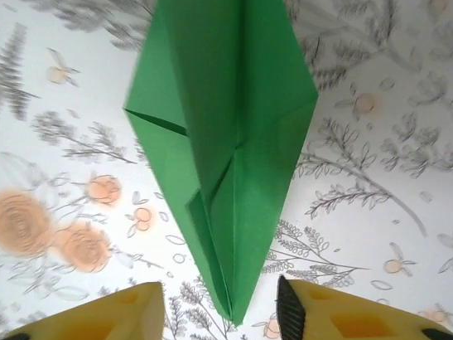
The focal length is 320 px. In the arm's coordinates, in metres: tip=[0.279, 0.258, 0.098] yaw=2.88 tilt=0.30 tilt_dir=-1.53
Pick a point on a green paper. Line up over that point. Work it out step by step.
Green paper: pixel (232, 149)
Where the gripper would land: (234, 219)
Offset right in the image ≈ 0.000 m
Offset up in the image ≈ 0.036 m
Image right, in the arm's axes = (cos(yaw), sin(yaw)) = (cos(2.88), sin(2.88)) = (-0.966, 0.259)
Image up, in the arm's axes = (-sin(yaw), cos(yaw)) = (-0.259, -0.966)
Move = offset right × image right + offset up × image up = 0.000 × (-0.966, 0.259) + 0.036 × (-0.259, -0.966) = (-0.009, -0.035) m
Goal = tip + move = (0.279, 0.258) + (-0.009, -0.035) = (0.270, 0.223) m
Length of the move = √((-0.009)² + (-0.035)²) = 0.036 m
Lined up to begin with (within 0.02 m)? 0.036 ≥ 0.02, so no
